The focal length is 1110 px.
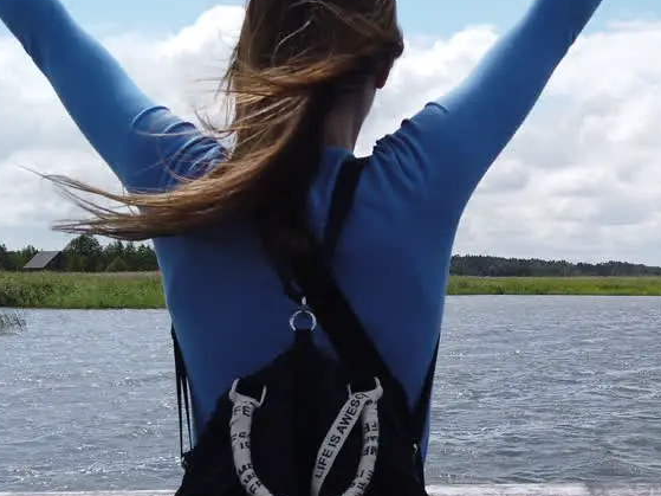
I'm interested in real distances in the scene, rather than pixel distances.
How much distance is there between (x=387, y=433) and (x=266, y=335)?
224 mm

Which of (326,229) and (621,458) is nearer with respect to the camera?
(326,229)

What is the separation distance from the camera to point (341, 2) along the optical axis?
1.67 m

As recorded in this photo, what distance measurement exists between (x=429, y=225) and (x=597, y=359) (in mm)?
35062

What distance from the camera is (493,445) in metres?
17.0

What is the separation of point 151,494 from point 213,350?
132 cm

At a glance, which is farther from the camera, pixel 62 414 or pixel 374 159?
pixel 62 414

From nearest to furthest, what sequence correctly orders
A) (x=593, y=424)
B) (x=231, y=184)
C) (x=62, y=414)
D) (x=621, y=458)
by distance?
1. (x=231, y=184)
2. (x=621, y=458)
3. (x=593, y=424)
4. (x=62, y=414)

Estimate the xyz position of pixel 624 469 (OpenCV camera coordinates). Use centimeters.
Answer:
(396, 299, 1477)

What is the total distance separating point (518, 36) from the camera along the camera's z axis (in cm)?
178

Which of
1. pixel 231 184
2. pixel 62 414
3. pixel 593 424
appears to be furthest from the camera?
pixel 62 414

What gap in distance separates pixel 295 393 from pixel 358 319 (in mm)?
135

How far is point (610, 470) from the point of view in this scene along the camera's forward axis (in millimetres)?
14610

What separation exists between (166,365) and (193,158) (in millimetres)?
36937

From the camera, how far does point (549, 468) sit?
49.1 ft

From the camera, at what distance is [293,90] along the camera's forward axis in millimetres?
1616

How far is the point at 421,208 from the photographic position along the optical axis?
1607mm

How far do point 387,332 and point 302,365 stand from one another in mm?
129

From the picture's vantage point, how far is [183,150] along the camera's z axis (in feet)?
5.63

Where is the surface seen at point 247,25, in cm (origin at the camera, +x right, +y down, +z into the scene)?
(-13, -35, 176)

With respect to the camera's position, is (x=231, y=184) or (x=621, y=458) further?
(x=621, y=458)

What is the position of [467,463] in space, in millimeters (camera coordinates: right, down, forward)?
(1883, 2949, 15304)

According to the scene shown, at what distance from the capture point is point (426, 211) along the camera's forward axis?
5.29 ft
